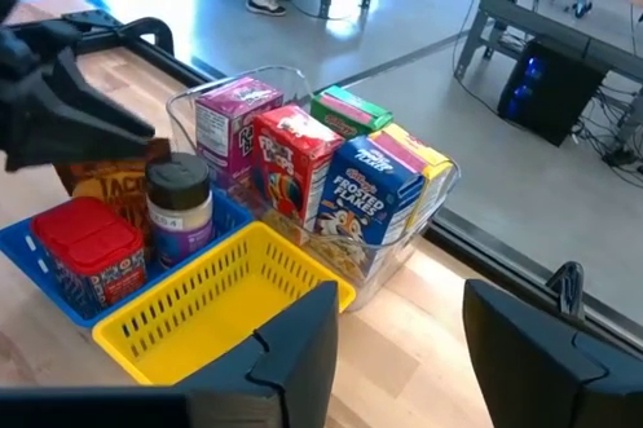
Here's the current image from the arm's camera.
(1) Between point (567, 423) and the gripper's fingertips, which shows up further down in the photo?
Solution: point (567, 423)
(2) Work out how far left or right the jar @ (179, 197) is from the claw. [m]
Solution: 0.149 to the left
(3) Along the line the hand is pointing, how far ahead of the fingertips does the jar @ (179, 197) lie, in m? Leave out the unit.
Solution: 0.196
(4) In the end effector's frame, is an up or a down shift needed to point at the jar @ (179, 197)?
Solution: down
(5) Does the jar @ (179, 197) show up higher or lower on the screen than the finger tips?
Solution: higher
